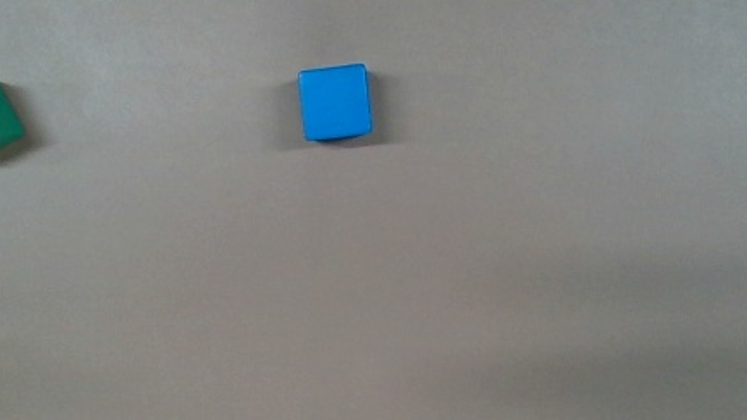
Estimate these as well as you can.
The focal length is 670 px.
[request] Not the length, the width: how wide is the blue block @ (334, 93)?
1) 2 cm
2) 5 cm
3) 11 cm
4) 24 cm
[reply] 2
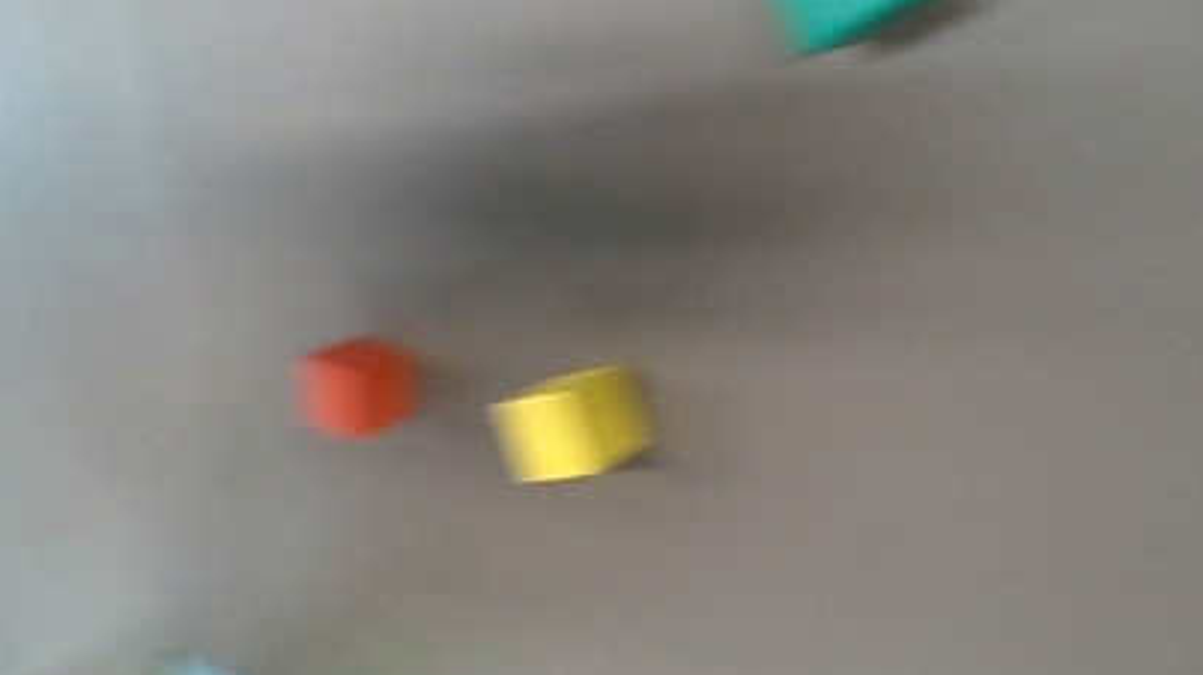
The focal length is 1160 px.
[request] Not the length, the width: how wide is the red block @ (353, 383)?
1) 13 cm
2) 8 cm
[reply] 2
